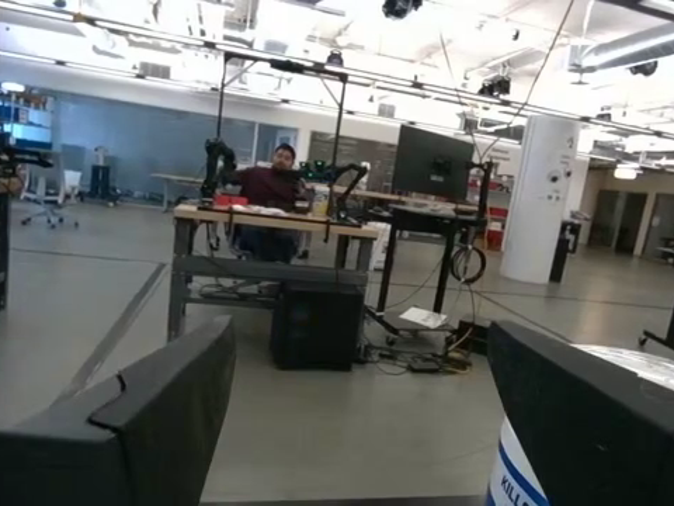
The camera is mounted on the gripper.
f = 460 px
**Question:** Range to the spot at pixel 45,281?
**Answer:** 9.2 feet

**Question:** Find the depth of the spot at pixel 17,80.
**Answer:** 15.1 feet

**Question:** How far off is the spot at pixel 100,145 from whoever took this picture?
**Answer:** 15.8 feet

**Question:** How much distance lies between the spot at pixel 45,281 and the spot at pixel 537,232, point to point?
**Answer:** 13.4 feet

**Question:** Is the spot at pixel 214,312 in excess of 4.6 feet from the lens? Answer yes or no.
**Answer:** yes

